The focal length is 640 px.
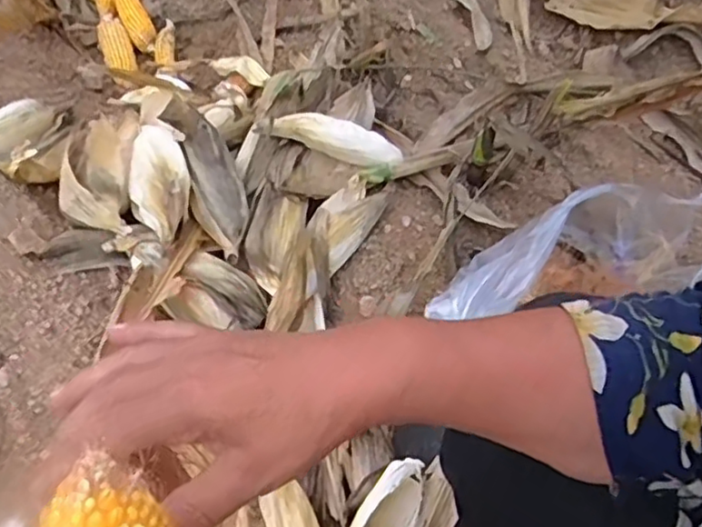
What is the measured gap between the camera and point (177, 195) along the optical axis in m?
0.88

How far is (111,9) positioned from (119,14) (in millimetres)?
33

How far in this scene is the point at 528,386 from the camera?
0.31 m

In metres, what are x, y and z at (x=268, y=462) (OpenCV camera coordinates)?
(-0.036, 0.086, 0.277)

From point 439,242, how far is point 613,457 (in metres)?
0.60

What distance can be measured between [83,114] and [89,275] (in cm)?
35.1

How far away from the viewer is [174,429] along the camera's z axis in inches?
10.67

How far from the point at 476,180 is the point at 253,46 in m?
0.48

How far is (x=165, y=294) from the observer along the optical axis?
0.82m

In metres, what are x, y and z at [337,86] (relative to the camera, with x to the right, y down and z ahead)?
(-0.022, -0.290, 1.056)

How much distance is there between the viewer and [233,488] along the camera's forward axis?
27.7cm

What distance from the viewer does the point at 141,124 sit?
1021 millimetres

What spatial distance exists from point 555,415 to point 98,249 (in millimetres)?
761

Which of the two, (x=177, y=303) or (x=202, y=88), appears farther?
(x=202, y=88)

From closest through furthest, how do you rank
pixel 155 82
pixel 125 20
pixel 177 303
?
pixel 177 303, pixel 155 82, pixel 125 20

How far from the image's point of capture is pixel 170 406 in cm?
27.4

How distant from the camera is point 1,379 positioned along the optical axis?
2.655 ft

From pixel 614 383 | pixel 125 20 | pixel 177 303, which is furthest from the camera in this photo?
pixel 125 20

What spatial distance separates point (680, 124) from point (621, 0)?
0.944 feet

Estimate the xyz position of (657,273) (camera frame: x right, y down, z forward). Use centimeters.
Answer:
(33.9, 1.1, 70.3)

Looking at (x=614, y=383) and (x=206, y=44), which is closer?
(x=614, y=383)

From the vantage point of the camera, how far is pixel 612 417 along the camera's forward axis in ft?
1.01
